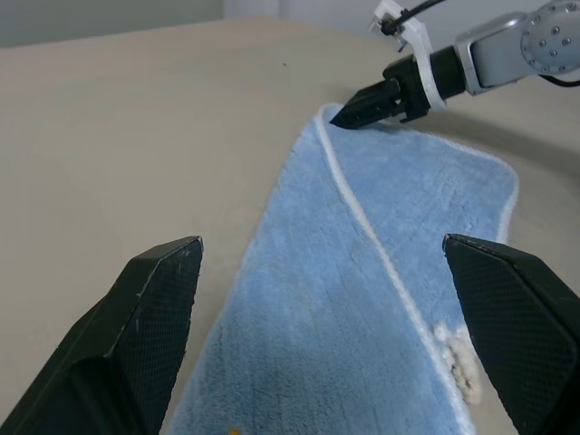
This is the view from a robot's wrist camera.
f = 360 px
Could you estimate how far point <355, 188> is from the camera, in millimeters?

289 millimeters

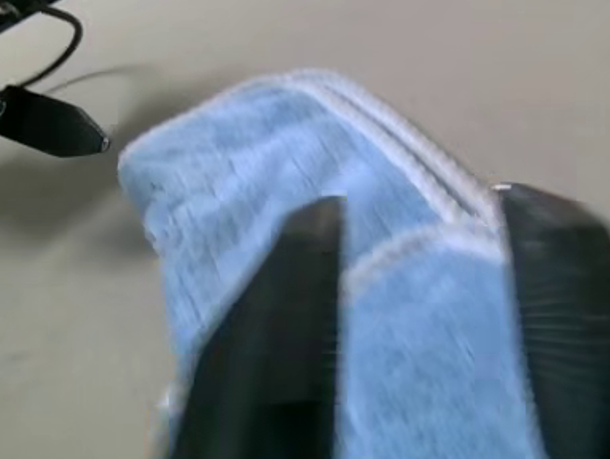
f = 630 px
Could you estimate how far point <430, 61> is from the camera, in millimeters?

285 millimeters

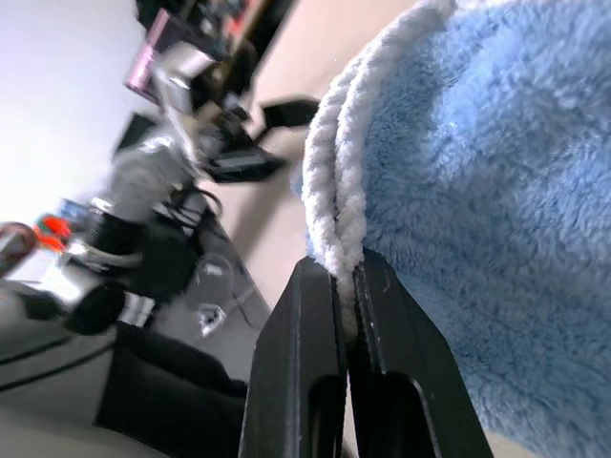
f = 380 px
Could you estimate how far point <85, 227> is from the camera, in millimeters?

363 millimeters

